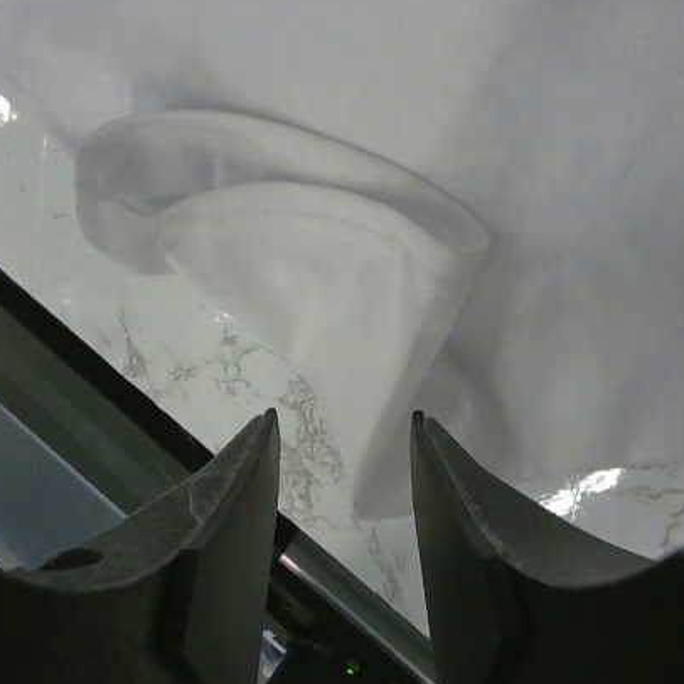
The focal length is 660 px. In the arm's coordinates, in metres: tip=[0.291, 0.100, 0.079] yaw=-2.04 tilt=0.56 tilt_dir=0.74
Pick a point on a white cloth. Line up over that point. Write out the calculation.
White cloth: pixel (654, 113)
Going straight down, the gripper lands at: (461, 283)
Gap right in the picture ≈ 0.039 m
Gap up in the picture ≈ 0.058 m
Picture right, in the arm's axes = (cos(yaw), sin(yaw)) = (cos(-2.04), sin(-2.04)) = (-0.452, -0.892)
Picture up, in the arm's axes = (-sin(yaw), cos(yaw)) = (0.892, -0.452)
Move = gap right × picture right + gap up × picture up = 0.039 × (-0.452, -0.892) + 0.058 × (0.892, -0.452) = (0.034, -0.061) m
Target = tip + move = (0.291, 0.100) + (0.034, -0.061) = (0.325, 0.039) m
Distance to move = √(0.034² + (-0.061)²) = 0.070 m
Lined up to begin with (within 0.02 m)? 0.070 ≥ 0.02, so no
